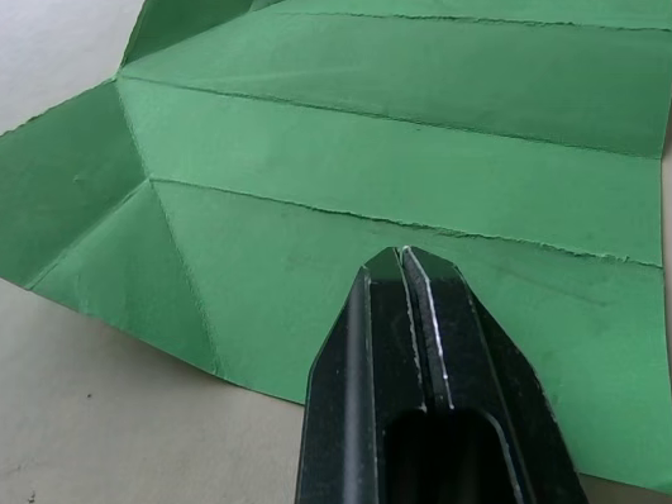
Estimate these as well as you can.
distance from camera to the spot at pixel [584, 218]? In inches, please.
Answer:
4.1 in
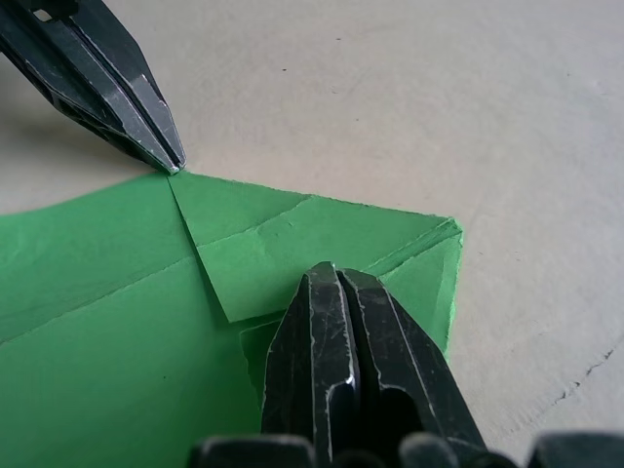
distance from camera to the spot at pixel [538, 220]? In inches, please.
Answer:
4.5 in
